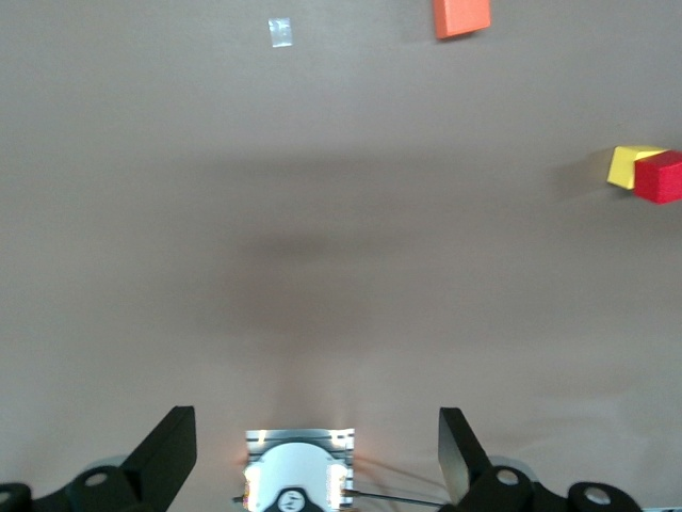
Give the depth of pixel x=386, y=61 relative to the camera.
51.3 cm.
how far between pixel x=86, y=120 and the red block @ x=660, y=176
71.7 cm.
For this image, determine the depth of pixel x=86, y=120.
52.1 cm.
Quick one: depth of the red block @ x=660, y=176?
49.8 cm.
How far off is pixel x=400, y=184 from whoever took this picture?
57.8 cm.
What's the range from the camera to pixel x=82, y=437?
73.6 cm.
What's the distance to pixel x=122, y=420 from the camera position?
72.4 cm.
